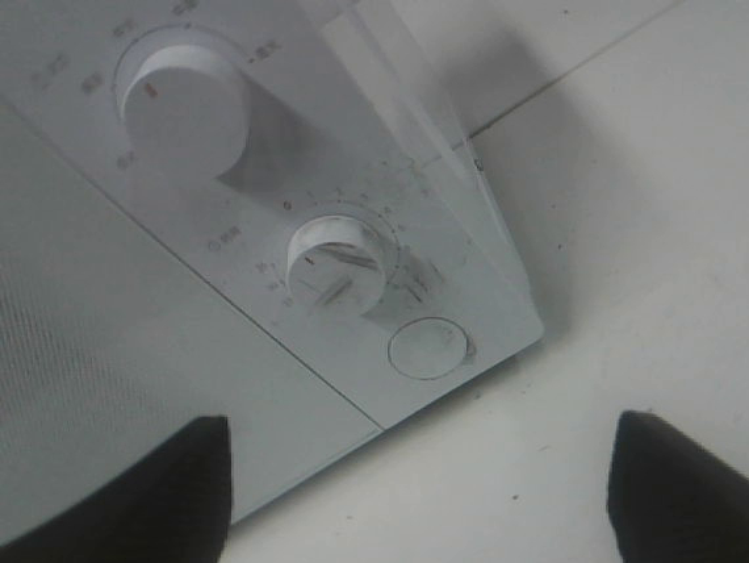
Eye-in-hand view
Going 10 centimetres along the direction the fingers point: short of the round white push button located at (429, 351) still? yep
Is the pointing axis of your fingers within 4 centimetres of the round white push button located at (429, 351)? nope
